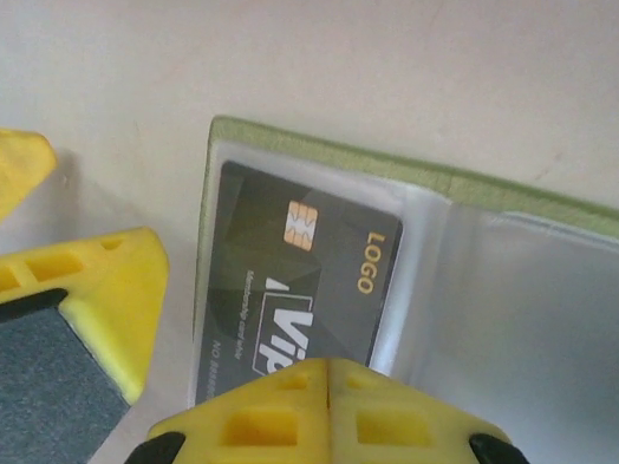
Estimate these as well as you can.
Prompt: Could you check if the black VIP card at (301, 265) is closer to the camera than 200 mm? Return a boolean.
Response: True

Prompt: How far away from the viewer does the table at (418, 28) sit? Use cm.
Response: 10.6 cm

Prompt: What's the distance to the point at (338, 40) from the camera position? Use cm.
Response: 11.9 cm

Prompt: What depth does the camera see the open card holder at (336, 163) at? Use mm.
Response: 124 mm

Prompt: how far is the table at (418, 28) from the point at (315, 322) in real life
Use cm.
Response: 7.8 cm

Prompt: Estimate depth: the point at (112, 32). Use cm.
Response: 17.3 cm

